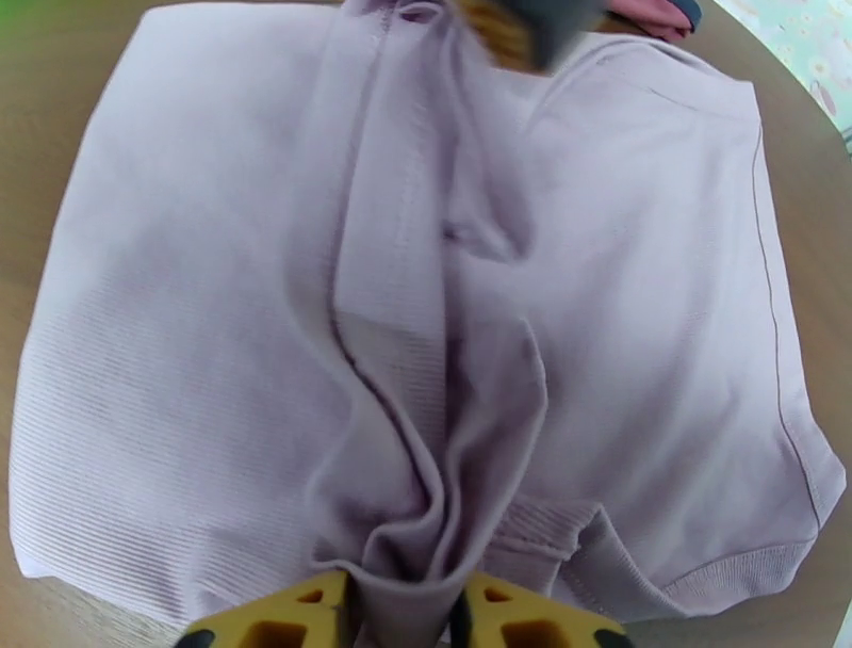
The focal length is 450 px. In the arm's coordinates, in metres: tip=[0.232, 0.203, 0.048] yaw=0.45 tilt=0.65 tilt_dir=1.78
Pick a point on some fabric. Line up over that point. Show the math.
Fabric: at (377, 316)
Where the gripper would land: (424, 578)
Error right in the image ≈ -0.008 m
Error up in the image ≈ 0.063 m
Image right, in the arm's axes = (cos(yaw), sin(yaw)) = (cos(0.45), sin(0.45)) = (0.900, 0.435)
Image up, in the arm's axes = (-sin(yaw), cos(yaw)) = (-0.435, 0.900)
Move = error right × image right + error up × image up = -0.008 × (0.900, 0.435) + 0.063 × (-0.435, 0.900) = (-0.035, 0.053) m
New position = tip + move = (0.232, 0.203) + (-0.035, 0.053) = (0.197, 0.256) m
Length of the move = √((-0.035)² + 0.053²) = 0.064 m
Lined up to begin with (within 0.02 m)? 0.064 ≥ 0.02, so no
